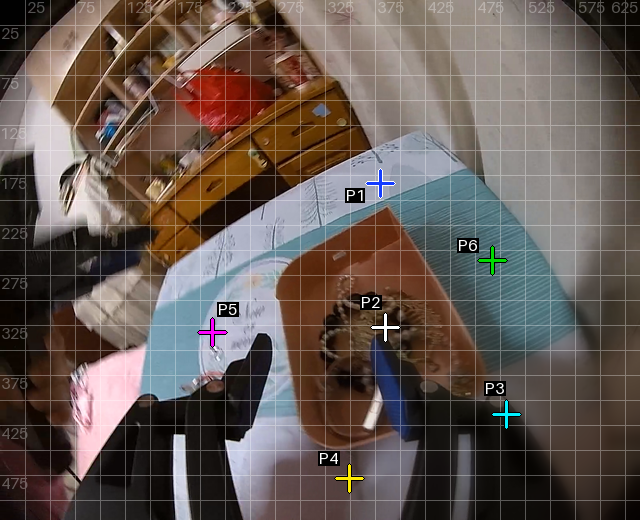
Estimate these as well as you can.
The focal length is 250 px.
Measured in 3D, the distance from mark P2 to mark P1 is 213 mm.
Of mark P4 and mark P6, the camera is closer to mark P4.
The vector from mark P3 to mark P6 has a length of 172 mm.
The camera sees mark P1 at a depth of 313 mm.
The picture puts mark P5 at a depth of 325 mm.
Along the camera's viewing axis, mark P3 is 54 mm out.
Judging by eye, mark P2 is 185 mm from the camera.
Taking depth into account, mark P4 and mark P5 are 267 mm apart.
